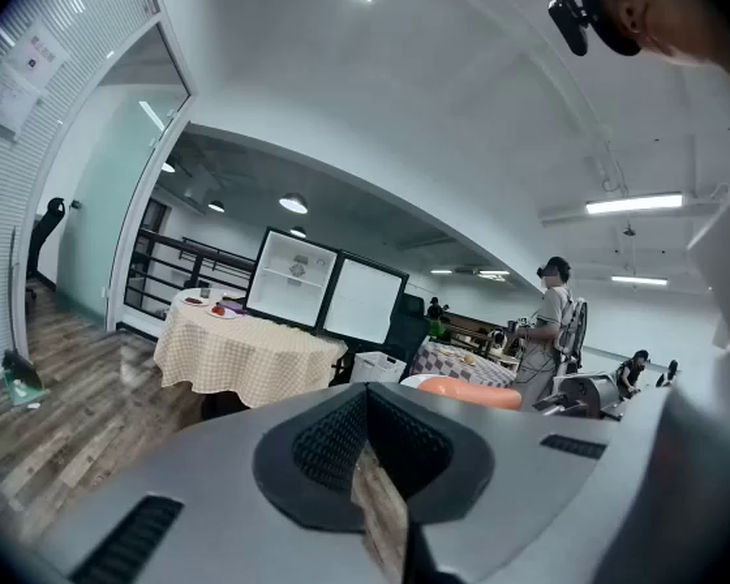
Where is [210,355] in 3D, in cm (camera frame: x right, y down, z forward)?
(-53.7, 22.2, 57.0)

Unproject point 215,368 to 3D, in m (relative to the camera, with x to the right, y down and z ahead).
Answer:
(-0.527, 0.272, 0.578)

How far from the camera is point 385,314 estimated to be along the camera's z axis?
3.349 ft

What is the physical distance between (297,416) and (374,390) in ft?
0.137

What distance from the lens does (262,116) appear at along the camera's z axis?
4.503ft

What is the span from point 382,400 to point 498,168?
3.387 m

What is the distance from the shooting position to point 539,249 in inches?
111.93

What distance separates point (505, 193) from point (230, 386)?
11.880 ft

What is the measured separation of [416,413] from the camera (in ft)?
0.240

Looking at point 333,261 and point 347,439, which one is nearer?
point 347,439

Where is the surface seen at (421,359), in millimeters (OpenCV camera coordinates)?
(425, 508, 1410)

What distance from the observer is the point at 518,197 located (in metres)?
2.476

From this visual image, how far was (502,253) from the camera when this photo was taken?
8.104 feet

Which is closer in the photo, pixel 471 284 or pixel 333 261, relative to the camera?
pixel 333 261

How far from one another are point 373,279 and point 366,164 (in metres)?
1.399

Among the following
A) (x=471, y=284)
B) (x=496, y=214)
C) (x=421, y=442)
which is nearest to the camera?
(x=421, y=442)

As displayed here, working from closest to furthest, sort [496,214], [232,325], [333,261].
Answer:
[232,325] → [333,261] → [496,214]

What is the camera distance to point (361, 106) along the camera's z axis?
163.4cm

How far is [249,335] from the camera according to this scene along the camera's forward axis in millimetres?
693

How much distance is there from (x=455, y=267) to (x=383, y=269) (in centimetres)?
544.4

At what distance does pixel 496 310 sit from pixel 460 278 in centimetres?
150.9

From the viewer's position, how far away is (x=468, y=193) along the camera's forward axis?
2.162 metres

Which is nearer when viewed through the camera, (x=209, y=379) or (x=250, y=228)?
(x=209, y=379)
